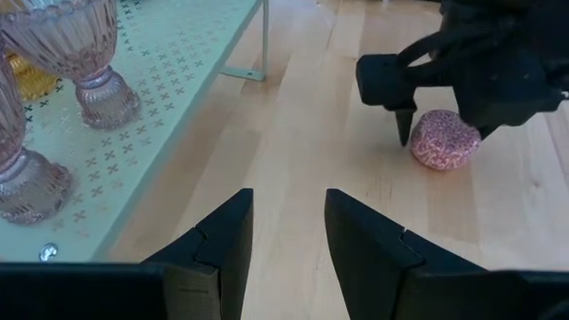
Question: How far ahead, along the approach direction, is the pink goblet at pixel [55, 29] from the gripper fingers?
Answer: 5.5 cm

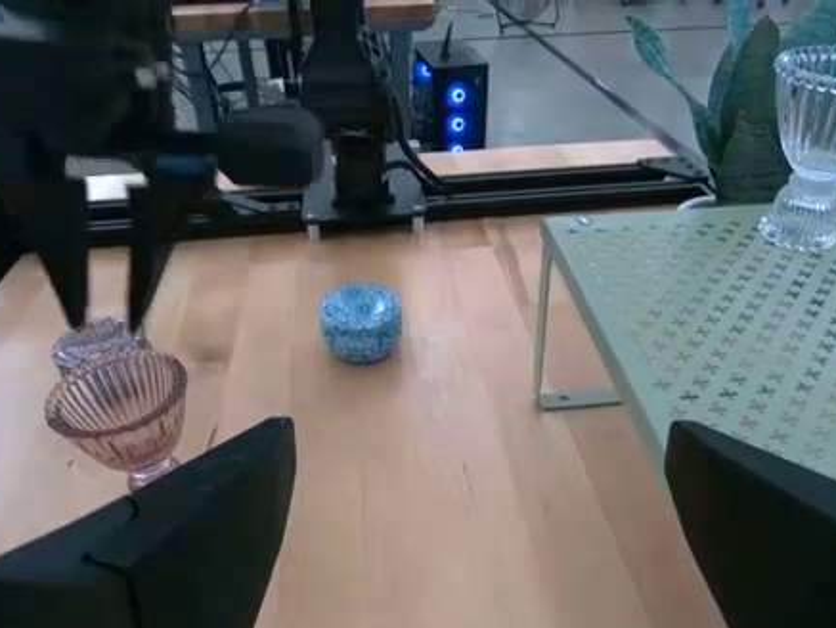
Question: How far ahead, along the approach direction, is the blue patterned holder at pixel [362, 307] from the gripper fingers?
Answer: 34.7 cm

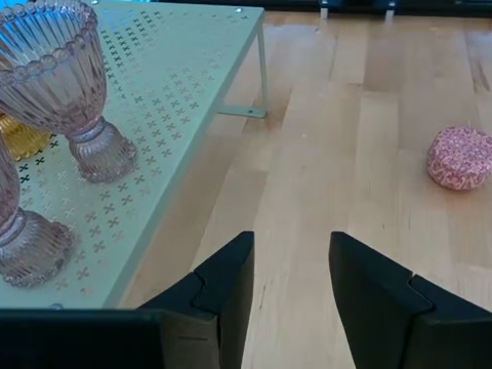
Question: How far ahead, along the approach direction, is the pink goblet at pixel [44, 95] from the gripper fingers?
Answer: 5.8 cm

